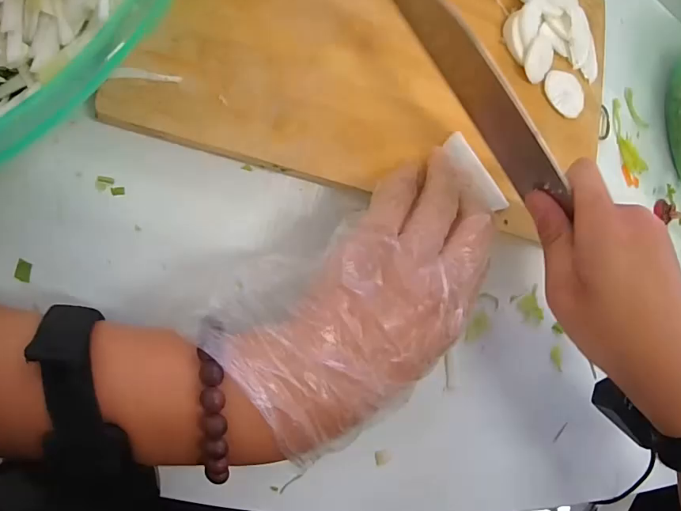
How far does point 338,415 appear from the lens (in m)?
0.193

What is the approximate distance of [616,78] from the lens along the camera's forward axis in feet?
1.130

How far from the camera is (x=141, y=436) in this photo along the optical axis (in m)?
0.165

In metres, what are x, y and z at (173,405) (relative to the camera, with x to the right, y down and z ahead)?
(-0.063, 0.056, 0.169)

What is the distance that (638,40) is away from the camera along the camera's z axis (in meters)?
0.359

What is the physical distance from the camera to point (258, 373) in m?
0.177

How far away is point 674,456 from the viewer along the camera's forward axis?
224 mm

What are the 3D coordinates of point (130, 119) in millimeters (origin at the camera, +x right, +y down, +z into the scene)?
(-101, -62, 209)

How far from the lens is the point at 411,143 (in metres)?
0.257

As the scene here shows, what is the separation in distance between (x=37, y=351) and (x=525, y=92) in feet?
0.978

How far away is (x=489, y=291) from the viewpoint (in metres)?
0.304

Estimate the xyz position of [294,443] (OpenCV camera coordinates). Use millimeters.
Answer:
(-19, 74, 182)

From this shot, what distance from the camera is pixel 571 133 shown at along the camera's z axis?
299mm
